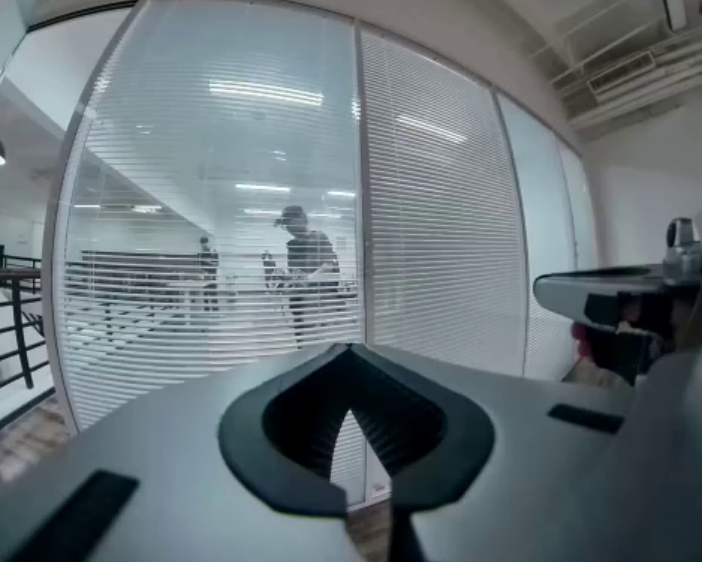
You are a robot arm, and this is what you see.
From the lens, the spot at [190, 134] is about 48.3 cm away.
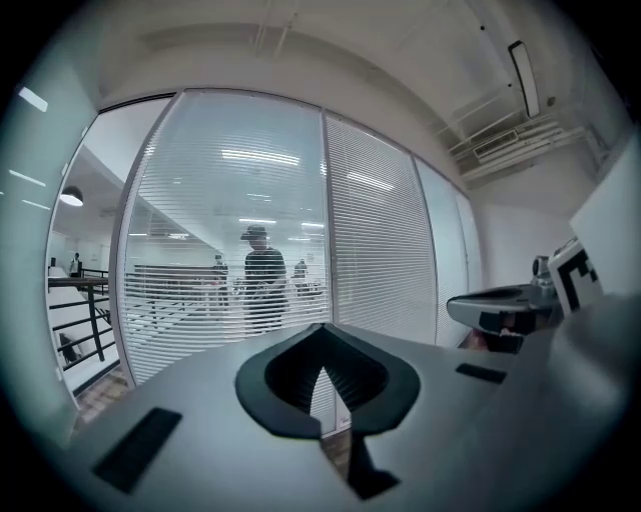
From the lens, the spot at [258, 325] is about 56.3 cm away.
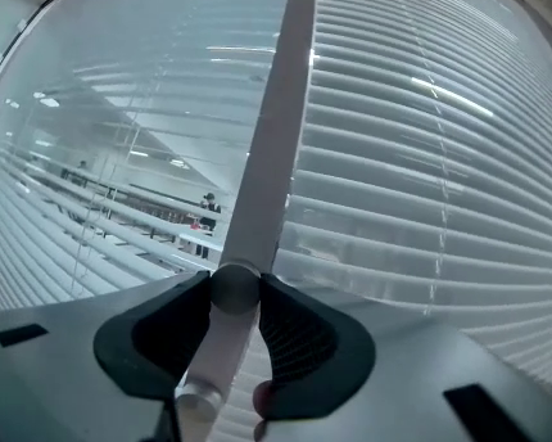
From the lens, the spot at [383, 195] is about 14.1 cm away.
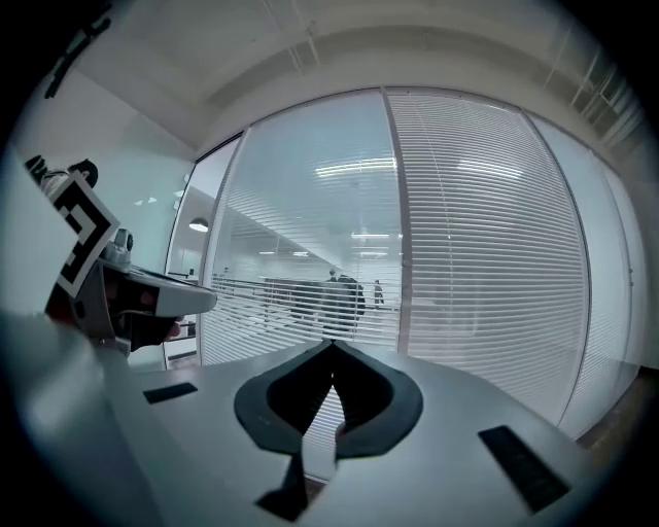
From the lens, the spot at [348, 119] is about 64.0 cm away.
